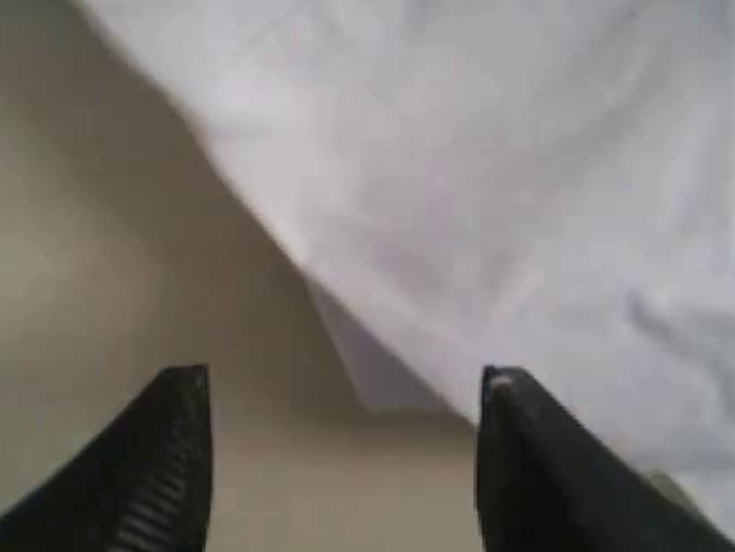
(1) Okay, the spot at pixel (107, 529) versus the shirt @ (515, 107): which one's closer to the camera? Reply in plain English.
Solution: From the camera's viewpoint, the closer of the spot at pixel (107, 529) and the shirt @ (515, 107) is the spot at pixel (107, 529).
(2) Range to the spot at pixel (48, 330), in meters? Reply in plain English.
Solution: Along the camera's viewing axis, the spot at pixel (48, 330) is 0.160 metres out.
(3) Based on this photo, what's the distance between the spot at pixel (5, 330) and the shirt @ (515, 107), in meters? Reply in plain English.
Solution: The distance from the spot at pixel (5, 330) to the shirt @ (515, 107) is 0.105 metres.
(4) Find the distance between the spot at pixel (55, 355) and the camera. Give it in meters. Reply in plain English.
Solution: The spot at pixel (55, 355) has a depth from the camera of 0.162 metres.
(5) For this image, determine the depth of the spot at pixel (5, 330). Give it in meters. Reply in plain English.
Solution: The spot at pixel (5, 330) appears at a camera distance of 0.159 metres.
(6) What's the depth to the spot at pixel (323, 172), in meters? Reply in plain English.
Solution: From the viewpoint of this photo, the spot at pixel (323, 172) is 0.152 metres away.
